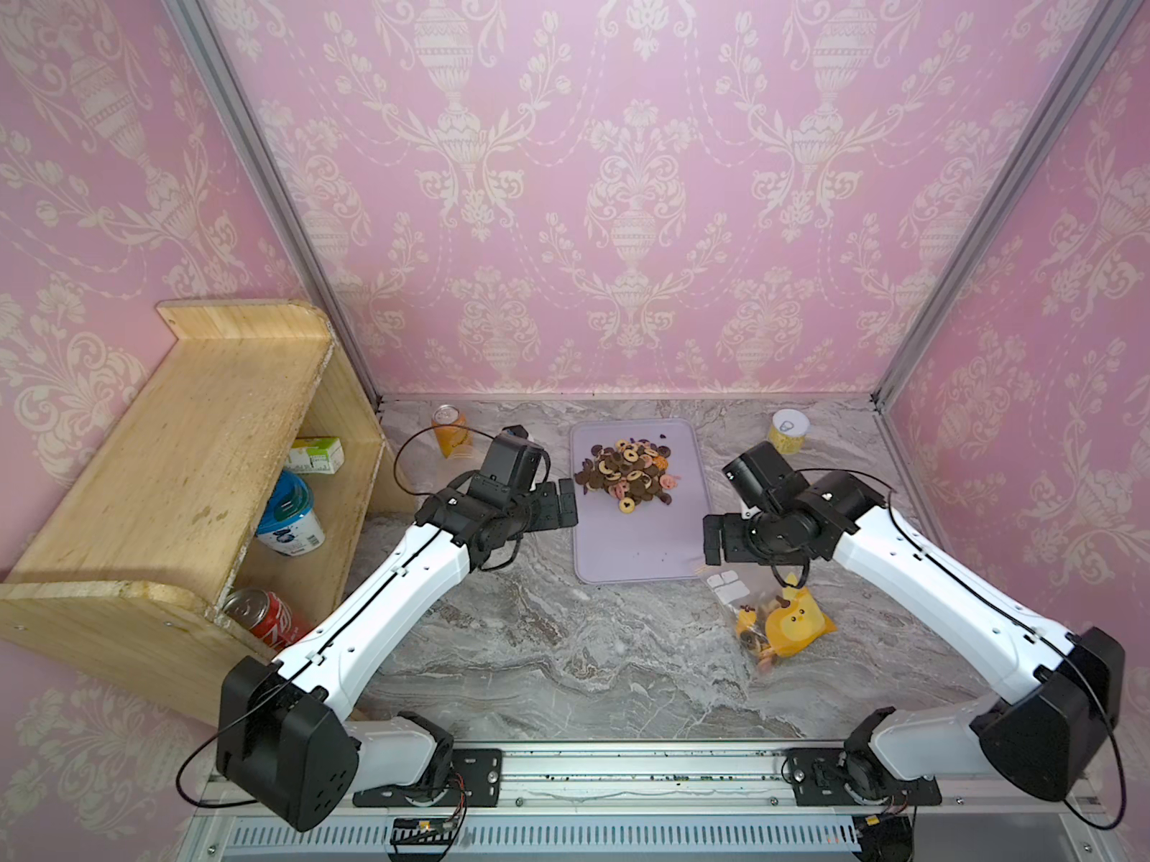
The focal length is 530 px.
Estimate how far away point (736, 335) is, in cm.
113.1
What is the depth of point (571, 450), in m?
1.117
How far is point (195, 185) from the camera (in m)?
0.734
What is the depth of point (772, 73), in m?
0.767
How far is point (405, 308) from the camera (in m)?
1.082
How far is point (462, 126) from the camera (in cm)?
82.4
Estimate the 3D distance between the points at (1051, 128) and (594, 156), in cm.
67.6
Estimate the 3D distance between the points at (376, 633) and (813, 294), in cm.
97.5
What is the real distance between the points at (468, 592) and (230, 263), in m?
0.638
